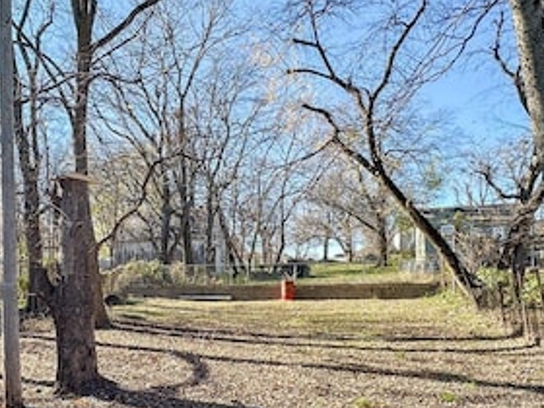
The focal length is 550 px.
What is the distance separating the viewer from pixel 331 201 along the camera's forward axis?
34769mm

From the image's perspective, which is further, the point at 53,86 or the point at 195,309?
the point at 195,309

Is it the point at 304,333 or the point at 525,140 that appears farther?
the point at 525,140

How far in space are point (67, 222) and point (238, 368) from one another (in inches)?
135

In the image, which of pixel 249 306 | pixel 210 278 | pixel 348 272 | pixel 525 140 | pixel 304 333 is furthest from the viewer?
pixel 348 272

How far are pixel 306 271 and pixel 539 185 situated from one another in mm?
17194

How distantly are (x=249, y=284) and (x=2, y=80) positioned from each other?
16186 millimetres

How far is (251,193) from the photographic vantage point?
100ft

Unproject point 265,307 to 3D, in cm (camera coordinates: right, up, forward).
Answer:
(-31, -337, 1740)

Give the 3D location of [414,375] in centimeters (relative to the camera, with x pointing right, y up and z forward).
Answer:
(185, -234, 755)

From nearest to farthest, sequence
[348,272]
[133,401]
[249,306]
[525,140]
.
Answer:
[133,401] → [525,140] → [249,306] → [348,272]

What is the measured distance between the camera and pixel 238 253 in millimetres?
30878

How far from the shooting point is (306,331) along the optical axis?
12.0 meters

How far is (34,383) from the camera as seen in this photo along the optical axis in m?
6.64

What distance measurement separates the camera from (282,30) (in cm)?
1196

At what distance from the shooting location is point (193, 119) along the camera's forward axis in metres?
23.7

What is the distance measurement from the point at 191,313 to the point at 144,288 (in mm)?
5617

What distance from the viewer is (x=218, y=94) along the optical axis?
2428cm

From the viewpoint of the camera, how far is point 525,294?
1016cm

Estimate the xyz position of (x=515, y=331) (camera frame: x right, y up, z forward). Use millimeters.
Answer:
(4227, -2353, 10503)

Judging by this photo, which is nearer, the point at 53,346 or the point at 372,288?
the point at 53,346

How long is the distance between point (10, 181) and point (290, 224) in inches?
1515

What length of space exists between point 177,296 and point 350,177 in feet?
51.5
